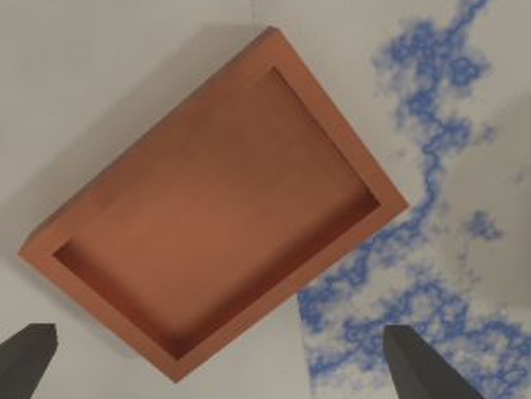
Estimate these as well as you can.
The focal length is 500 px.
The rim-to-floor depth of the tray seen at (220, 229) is 0.8 cm.
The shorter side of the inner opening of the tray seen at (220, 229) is 5.4 cm.
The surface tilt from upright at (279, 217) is 90 degrees.
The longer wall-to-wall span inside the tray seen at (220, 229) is 8.4 cm.
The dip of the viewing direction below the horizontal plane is 66 degrees.
